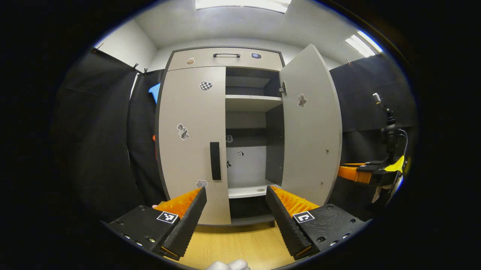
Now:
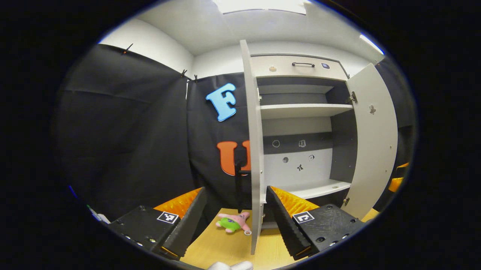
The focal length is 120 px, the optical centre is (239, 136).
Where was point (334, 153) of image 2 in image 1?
[268, 152]
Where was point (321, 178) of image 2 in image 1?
[255, 177]
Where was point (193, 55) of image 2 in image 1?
[157, 48]
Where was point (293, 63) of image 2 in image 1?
[214, 55]
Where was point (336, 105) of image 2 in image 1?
[257, 97]
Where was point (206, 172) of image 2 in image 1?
[144, 164]
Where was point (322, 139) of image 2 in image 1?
[253, 135]
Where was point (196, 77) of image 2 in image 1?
[146, 70]
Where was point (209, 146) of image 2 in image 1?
[146, 138]
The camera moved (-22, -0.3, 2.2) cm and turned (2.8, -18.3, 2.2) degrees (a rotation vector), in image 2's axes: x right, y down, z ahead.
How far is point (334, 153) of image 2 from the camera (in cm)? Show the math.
Same point in image 1: (268, 152)
Lens distortion: too large to triangulate
Depth by eye: about 58.5 cm
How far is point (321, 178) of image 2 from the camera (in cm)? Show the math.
Same point in image 1: (255, 177)
Lens distortion: too large to triangulate
Depth by eye: about 61.5 cm
